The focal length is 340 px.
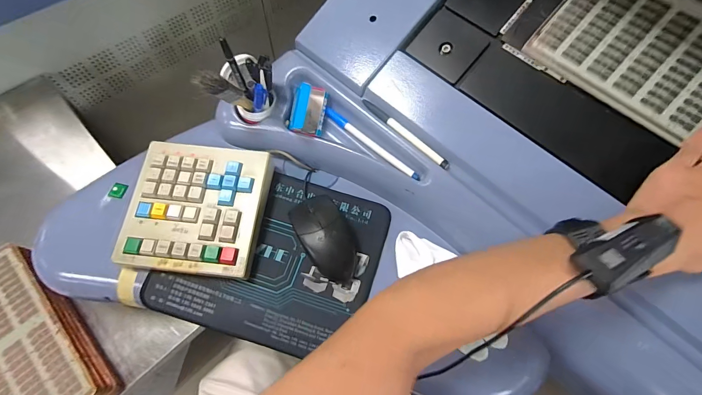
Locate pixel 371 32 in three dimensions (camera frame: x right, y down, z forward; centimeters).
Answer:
(2.7, -21.1, 43.2)

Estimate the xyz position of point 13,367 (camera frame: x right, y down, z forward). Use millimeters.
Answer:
(-408, 205, 408)

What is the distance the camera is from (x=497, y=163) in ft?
1.266

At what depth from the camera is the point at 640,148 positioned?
34.0cm

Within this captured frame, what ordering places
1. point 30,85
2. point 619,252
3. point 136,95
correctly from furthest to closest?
point 136,95 > point 30,85 > point 619,252

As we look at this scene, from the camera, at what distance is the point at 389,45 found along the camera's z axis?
424 millimetres

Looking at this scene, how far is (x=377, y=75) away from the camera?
1.389 ft

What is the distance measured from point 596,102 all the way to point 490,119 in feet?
0.349

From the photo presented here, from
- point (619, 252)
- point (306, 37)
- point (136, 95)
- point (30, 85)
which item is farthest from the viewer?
point (136, 95)

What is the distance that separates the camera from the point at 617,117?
35.5 cm

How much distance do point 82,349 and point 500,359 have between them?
0.510 metres

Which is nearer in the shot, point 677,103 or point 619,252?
point 619,252

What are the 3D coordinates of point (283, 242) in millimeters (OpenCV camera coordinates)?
(-84, 56, 420)

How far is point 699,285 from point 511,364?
0.630 ft

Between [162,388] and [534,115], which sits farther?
[162,388]

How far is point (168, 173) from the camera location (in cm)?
41.7

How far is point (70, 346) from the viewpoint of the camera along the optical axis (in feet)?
1.394

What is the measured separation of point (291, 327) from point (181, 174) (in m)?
0.228

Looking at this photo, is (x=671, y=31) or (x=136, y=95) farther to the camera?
(x=136, y=95)

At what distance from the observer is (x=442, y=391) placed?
36.8cm

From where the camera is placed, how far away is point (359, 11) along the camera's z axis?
43.8 cm

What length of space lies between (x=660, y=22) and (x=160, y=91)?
0.963 m

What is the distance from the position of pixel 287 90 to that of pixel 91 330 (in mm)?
433
